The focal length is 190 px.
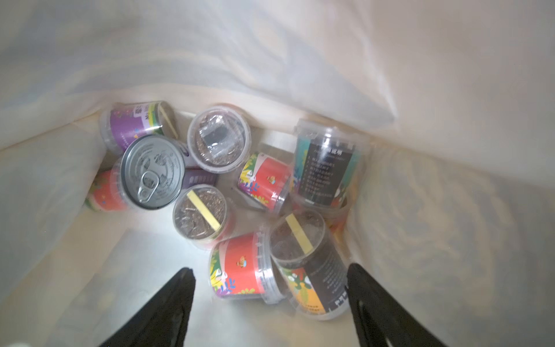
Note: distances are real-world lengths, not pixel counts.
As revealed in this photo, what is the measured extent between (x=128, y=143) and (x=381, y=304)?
272 millimetres

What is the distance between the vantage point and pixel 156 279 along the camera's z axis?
230mm

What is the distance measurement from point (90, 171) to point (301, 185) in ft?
0.730

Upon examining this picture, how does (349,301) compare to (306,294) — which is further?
(306,294)

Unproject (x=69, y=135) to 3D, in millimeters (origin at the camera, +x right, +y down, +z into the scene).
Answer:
(-201, -31, 192)

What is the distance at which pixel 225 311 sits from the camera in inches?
8.14

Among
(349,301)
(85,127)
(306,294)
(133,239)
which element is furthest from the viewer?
(133,239)

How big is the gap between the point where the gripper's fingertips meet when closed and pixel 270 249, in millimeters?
85

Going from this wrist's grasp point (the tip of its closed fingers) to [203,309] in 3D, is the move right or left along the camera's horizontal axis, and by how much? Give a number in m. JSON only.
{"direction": "left", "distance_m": 0.075}

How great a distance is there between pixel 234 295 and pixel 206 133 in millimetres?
160

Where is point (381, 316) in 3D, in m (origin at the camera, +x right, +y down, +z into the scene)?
(0.038, 0.048, 0.068)

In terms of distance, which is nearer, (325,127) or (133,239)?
(325,127)

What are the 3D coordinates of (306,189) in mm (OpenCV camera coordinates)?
(34, 18, 187)

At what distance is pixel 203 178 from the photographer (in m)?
0.226

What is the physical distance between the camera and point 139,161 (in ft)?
0.696

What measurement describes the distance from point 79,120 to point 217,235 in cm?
18.3

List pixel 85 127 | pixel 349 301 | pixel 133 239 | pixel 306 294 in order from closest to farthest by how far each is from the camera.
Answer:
pixel 349 301
pixel 306 294
pixel 85 127
pixel 133 239

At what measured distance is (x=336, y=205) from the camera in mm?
189

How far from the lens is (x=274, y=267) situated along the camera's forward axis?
6.87 inches

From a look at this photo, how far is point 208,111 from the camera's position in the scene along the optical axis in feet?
0.723

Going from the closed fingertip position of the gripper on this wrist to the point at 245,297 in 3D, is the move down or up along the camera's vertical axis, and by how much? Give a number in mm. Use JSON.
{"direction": "down", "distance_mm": 62}

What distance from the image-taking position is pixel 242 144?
224 millimetres

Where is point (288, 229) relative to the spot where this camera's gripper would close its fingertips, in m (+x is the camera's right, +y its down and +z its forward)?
(0.015, 0.003, 0.089)

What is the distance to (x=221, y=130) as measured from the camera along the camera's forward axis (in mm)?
225

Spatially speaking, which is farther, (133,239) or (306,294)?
(133,239)

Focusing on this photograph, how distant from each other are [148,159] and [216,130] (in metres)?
0.080

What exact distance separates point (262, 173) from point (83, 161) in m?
0.185
